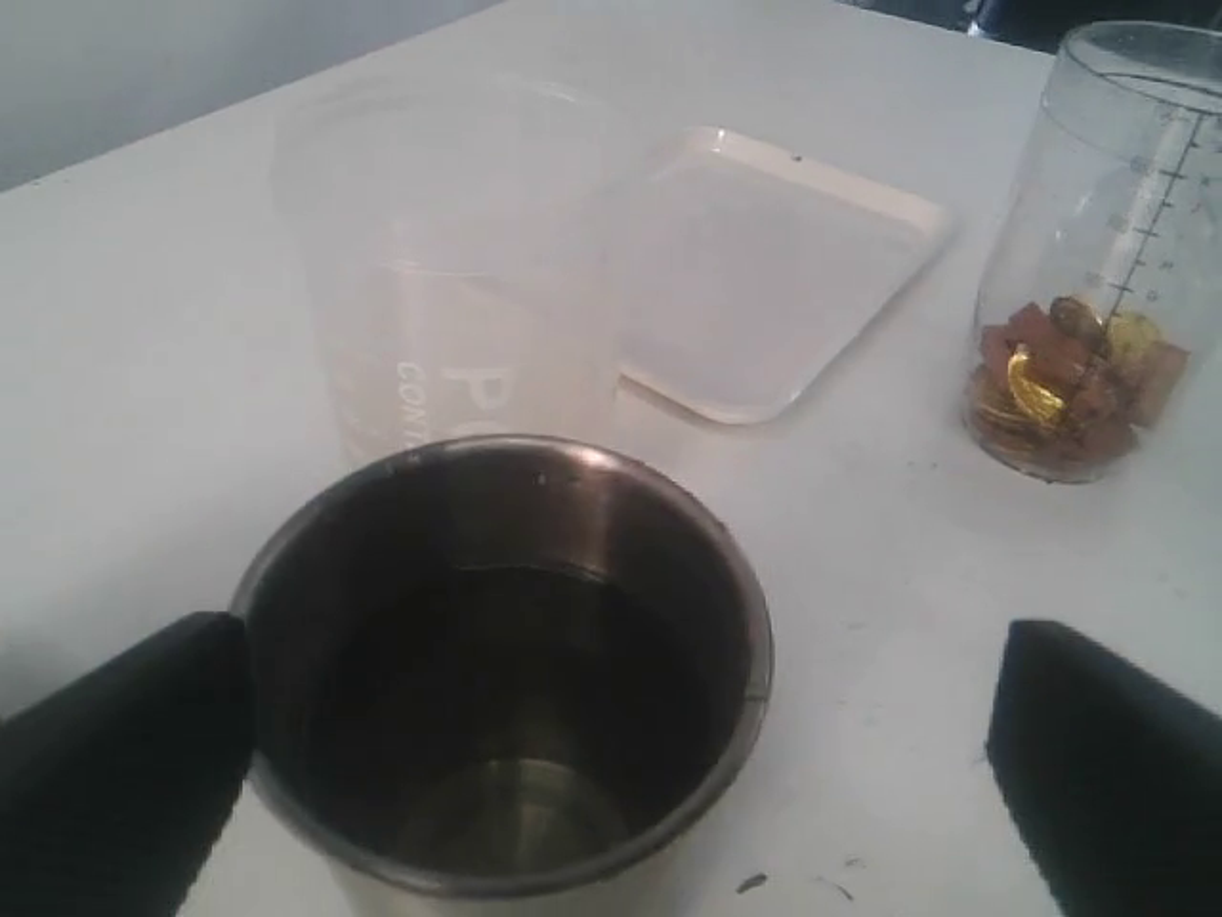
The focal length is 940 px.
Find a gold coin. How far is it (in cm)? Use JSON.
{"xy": [1037, 402], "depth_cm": 34.9}
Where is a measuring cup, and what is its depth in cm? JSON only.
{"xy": [1096, 304], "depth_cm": 31.6}
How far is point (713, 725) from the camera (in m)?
0.18
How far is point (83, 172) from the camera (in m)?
0.52
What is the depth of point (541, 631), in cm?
21.1
